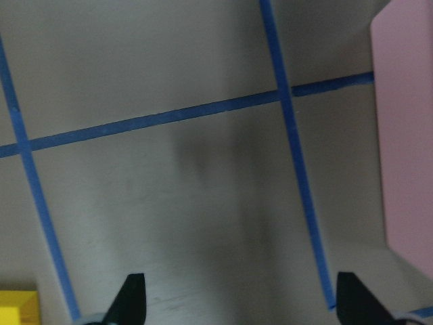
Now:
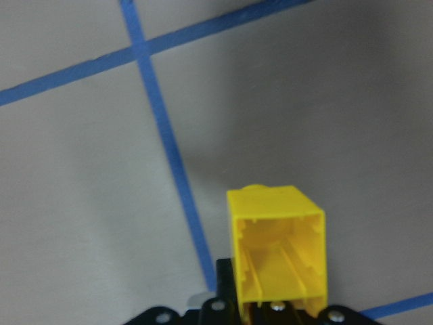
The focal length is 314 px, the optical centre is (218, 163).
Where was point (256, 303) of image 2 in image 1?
on the gripper
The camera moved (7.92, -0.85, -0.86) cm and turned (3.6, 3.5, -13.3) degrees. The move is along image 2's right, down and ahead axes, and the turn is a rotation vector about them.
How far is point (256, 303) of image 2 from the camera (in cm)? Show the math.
Match in image 1: it moves with the camera, so can't triangulate
Estimated depth ≈ 12.5 cm
